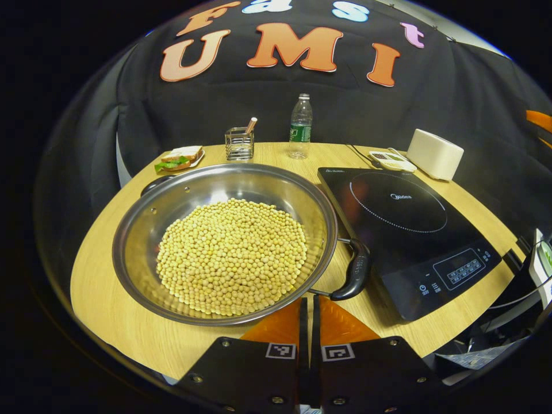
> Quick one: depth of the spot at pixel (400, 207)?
Approximately 25.1 centimetres
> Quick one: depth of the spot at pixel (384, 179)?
Approximately 33.0 centimetres
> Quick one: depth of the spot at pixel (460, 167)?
Approximately 63.0 centimetres
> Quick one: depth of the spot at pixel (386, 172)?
Approximately 36.1 centimetres
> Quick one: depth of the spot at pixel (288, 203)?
Approximately 27.6 centimetres
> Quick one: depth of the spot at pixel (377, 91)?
Approximately 58.6 centimetres
